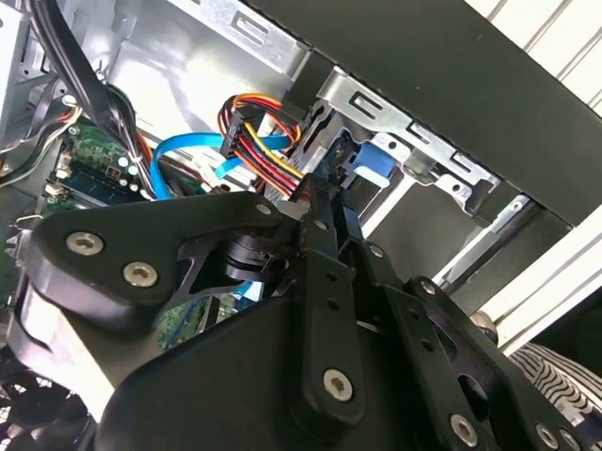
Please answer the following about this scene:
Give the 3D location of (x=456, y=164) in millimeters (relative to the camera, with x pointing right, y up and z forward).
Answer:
(62, 23, 146)

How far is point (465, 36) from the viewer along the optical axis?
0.117 metres

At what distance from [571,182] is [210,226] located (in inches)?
5.47

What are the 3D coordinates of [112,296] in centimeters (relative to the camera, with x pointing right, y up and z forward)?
(-3.2, -1.3, 6.4)

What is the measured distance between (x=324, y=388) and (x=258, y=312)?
2.4 centimetres

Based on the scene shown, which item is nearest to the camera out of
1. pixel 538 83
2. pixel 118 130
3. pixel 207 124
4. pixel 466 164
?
pixel 538 83

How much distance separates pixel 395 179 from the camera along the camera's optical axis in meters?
0.167

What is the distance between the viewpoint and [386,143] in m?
0.151

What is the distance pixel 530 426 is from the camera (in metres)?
0.078

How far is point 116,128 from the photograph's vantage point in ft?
0.756

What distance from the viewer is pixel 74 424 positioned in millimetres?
325

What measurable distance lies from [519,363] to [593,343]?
122 mm

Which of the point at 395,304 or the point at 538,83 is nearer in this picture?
the point at 395,304

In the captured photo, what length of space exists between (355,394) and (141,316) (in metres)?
0.040

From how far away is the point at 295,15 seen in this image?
0.375 ft

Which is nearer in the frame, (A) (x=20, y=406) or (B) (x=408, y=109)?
(B) (x=408, y=109)

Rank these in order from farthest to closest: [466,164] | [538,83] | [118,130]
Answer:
1. [118,130]
2. [466,164]
3. [538,83]

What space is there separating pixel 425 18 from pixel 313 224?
73mm

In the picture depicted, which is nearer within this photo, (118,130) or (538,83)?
(538,83)

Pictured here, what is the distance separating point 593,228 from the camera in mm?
364

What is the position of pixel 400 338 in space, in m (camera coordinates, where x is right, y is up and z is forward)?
(0.023, -0.026, 0.084)

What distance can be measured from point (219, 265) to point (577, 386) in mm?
704

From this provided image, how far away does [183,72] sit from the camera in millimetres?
285
